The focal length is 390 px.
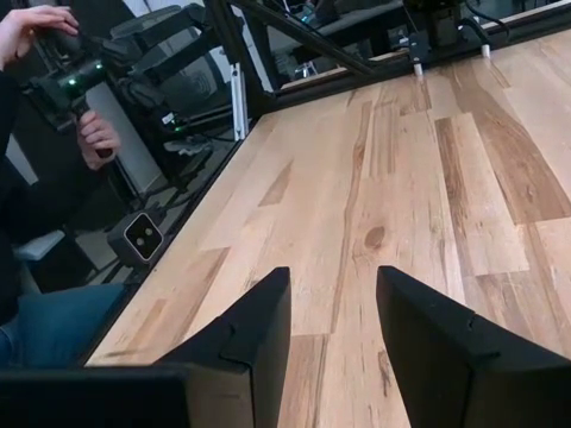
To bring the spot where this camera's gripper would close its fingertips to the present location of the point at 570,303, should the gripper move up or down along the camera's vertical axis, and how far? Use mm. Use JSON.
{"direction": "down", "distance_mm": 36}

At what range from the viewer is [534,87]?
0.467 meters

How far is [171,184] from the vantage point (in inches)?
122.93

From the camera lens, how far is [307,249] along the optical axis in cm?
36.7

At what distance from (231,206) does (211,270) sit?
0.400 feet

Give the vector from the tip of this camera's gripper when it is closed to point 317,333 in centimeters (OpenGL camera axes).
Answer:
(0.8, -6.8, -17.3)

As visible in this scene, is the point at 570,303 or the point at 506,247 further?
the point at 506,247

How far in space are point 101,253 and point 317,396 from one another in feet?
9.409

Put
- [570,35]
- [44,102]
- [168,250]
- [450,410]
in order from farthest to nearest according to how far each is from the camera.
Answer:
[44,102] > [570,35] > [168,250] > [450,410]

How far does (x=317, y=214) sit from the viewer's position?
16.12 inches

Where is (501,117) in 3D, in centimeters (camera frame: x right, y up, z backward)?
(25.1, 11.3, -43.7)

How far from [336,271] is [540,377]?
28.5cm

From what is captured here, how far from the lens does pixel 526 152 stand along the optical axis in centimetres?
36.5

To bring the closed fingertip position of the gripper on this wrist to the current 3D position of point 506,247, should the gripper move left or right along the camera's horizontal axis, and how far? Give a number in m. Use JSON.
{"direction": "right", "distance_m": 0.148}

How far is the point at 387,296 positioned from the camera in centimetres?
9.4

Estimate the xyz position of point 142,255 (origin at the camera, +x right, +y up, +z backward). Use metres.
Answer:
(-0.157, -0.045, -0.430)

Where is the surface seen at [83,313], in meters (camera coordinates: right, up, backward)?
(-0.412, -0.203, -0.803)

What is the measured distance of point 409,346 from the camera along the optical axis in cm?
8.1

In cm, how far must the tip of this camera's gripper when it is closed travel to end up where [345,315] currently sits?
18.7

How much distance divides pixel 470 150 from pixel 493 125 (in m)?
0.058

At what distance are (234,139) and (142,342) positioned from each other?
1.493 ft

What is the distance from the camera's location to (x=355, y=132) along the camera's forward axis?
0.551m

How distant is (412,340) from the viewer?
0.079 metres

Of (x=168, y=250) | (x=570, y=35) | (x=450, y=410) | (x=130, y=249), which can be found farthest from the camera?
(x=570, y=35)

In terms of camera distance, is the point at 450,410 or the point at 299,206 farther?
the point at 299,206

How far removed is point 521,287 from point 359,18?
1000mm

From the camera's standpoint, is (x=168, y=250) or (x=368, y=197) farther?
(x=168, y=250)
